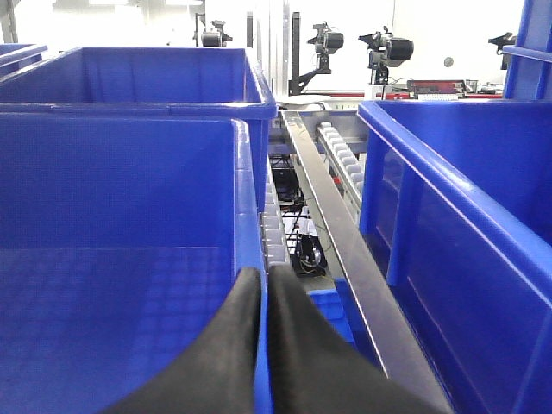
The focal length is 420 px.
Query: How far is the spot at pixel (276, 40) from where the picture was taken?
a) 85 inches
b) 138 inches
Result: a) 85 inches
Query: Report the point-to-point distance between the spot at pixel (276, 40) and the steel rail @ (336, 224).
a) 72 inches
b) 126 inches
Result: a) 72 inches
Query: Camera distance of the steel rail @ (336, 224)?
a) 21 inches
b) 10 inches
Result: a) 21 inches
Query: How far does the spot at pixel (441, 352) lie from the point of view of this shot?
a) 14 inches
b) 26 inches
Result: a) 14 inches
Query: Given the spot at pixel (84, 228) and the spot at pixel (389, 371), return the one closer to the camera.
a) the spot at pixel (84, 228)
b) the spot at pixel (389, 371)
Result: b) the spot at pixel (389, 371)
